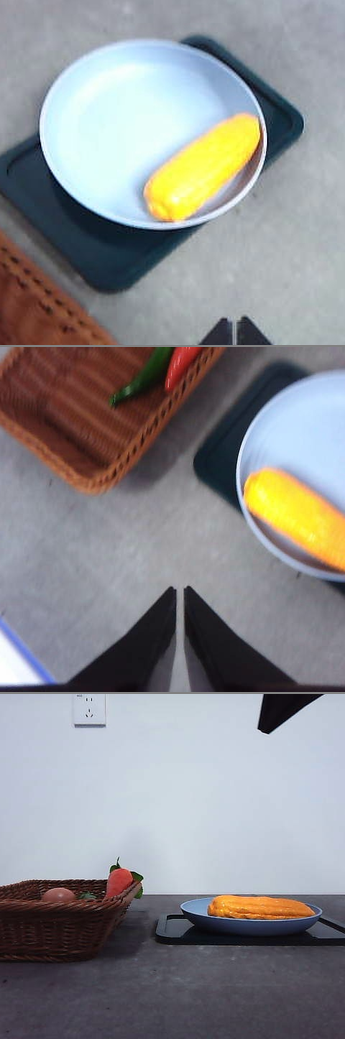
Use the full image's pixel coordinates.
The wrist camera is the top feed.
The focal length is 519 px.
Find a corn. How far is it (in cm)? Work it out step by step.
Location: (202, 166)
Edge pixels: (187, 145), (222, 188)
Size in the image = sqrt((222 - 187)**2 + (188 - 145)**2) = 55 px
Physical size ~ 5.1 cm
Distance from the camera = focal length * physical size / size in the image = 519 * 5.1 / 55 = 48.1 cm
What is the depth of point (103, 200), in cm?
46.2
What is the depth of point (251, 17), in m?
0.624
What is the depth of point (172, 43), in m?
0.544
